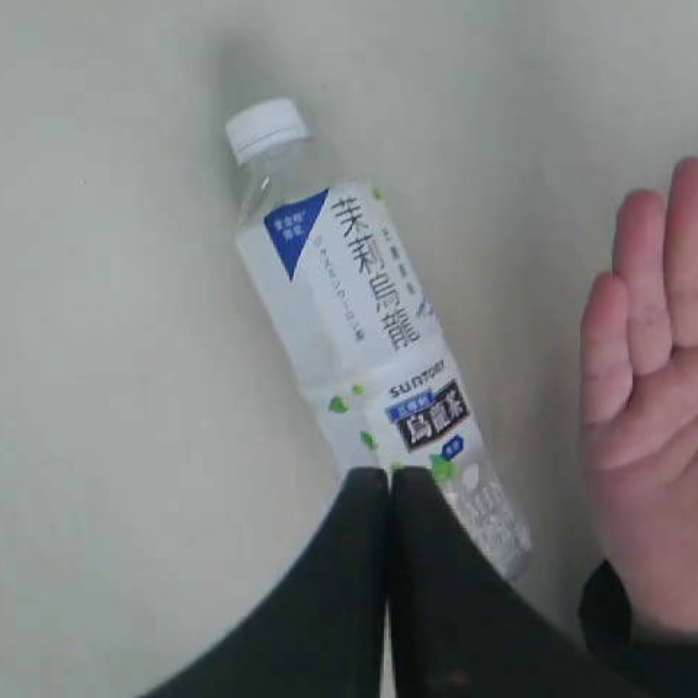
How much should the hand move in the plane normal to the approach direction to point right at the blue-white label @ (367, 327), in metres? left by 0.007 metres, down by 0.022 metres
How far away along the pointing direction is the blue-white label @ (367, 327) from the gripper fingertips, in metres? 0.149 metres
